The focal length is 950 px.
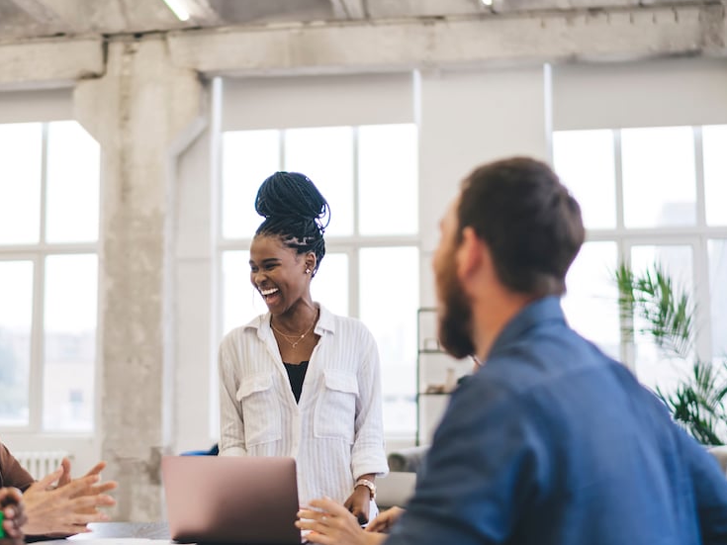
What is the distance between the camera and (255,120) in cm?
879

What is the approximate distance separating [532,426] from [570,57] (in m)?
7.43

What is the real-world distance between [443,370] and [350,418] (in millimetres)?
5533

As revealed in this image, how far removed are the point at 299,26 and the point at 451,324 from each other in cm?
733

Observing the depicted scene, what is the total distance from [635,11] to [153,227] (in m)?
4.51

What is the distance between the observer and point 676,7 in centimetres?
804

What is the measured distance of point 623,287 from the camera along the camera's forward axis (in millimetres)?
6993

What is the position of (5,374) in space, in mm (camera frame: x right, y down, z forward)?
(-3516, 1000, 9155)

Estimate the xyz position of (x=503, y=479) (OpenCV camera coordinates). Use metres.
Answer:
(0.17, 0.25, 1.17)

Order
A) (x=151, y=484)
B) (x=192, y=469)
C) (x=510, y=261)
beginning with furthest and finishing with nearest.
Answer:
(x=151, y=484) → (x=192, y=469) → (x=510, y=261)

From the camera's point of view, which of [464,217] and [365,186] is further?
[365,186]

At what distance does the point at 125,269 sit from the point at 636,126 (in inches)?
184

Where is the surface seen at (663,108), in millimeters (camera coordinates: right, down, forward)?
(2605, -1429, 8397)

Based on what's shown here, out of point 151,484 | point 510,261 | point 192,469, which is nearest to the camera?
point 510,261

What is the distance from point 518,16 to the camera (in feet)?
26.9

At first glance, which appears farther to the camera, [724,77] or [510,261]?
[724,77]

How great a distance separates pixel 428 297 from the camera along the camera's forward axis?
8.27 m

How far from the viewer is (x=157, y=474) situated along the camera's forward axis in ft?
26.7

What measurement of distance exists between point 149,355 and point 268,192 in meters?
5.60

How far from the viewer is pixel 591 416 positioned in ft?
4.06

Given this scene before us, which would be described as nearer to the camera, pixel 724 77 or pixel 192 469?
pixel 192 469

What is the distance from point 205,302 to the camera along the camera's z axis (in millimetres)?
8583

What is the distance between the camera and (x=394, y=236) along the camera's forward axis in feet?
28.2
